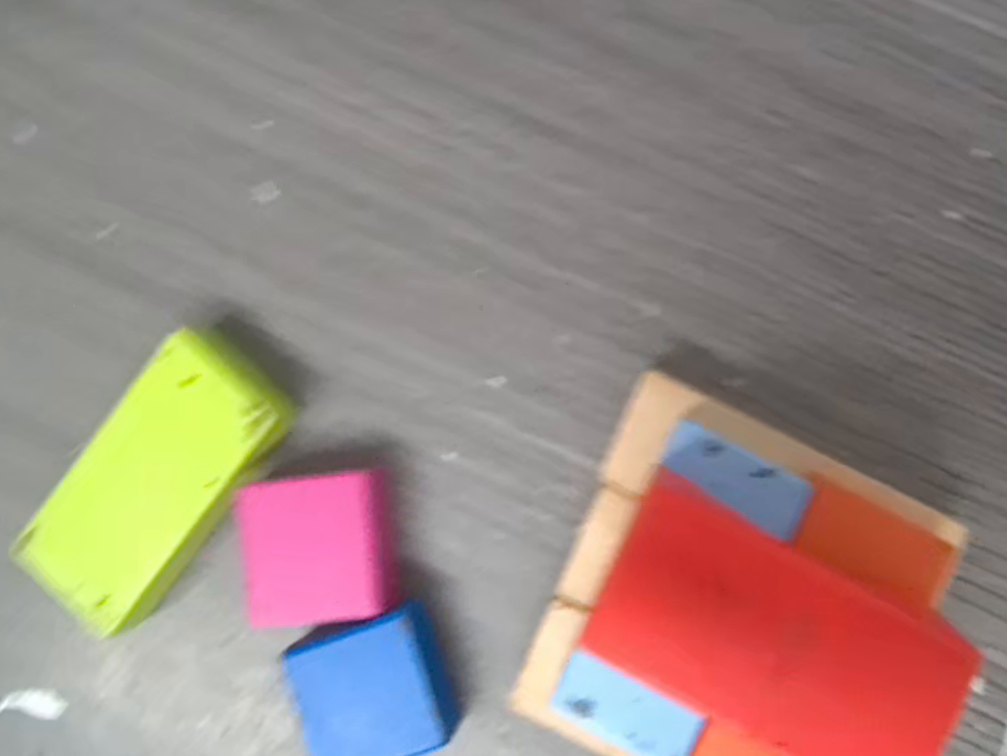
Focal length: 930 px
(1) Length of the lime green block at pixel (123, 523)? In millimetres, please. No need to be exact.
Solution: Roughly 64 mm at its longest.
(2) What is the longest measurement of the red block at pixel (803, 661)? In millimetres, please. No need to be exact.
Solution: About 59 mm.
(3) How wide is the magenta block at pixel (316, 546), so I know how far to open the claw? In millimetres, please. No need to be exact.
Solution: It's about 32 mm across.
(4) How wide is the red block at pixel (803, 661), so I know how far to open the claw? In millimetres, please. No need to be exact.
Solution: Looks like 28 mm.
(5) How wide is the lime green block at pixel (123, 523), so I know how far to open the claw? In millimetres, please. No need to be exact.
Solution: Best guess: 32 mm.
(6) Which one's further back, the light blue block at pixel (702, 449) or the red block at pixel (803, 661)?
Solution: I'd go with the light blue block.
